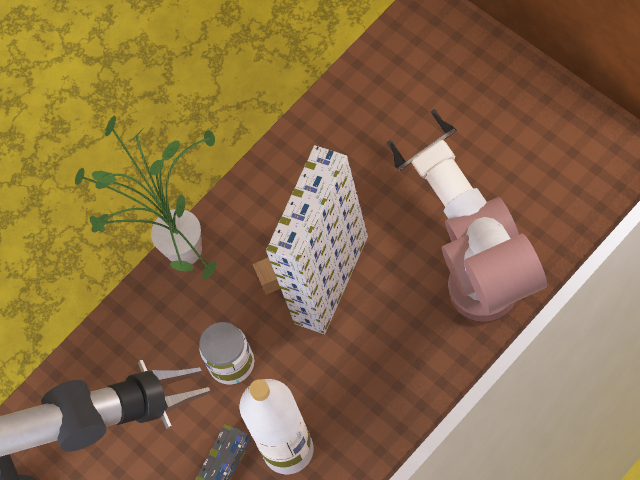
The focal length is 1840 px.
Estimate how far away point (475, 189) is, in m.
3.15
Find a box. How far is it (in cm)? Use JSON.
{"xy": [318, 239], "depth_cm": 299.4}
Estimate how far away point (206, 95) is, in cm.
433.8
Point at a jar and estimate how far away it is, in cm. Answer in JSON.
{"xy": [226, 353], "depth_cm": 311.7}
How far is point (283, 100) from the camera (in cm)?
430.5
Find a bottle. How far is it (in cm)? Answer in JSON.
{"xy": [276, 426], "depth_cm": 291.1}
